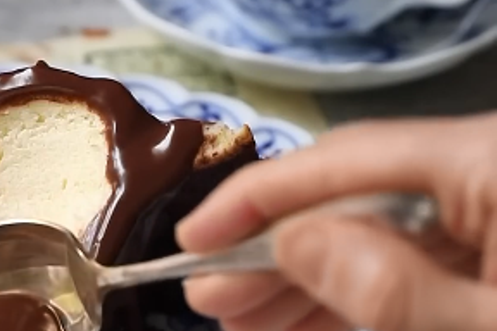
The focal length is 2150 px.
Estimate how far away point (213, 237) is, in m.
0.448
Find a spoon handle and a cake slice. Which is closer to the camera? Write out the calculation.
Spoon handle: pixel (261, 245), depth ≈ 44.2 cm
Cake slice: pixel (88, 197), depth ≈ 52.0 cm
Compare the depths: 44.2 < 52.0
Answer: spoon handle
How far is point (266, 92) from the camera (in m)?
0.629
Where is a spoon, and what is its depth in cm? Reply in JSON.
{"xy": [90, 281], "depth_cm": 48.9}
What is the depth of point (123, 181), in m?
0.508
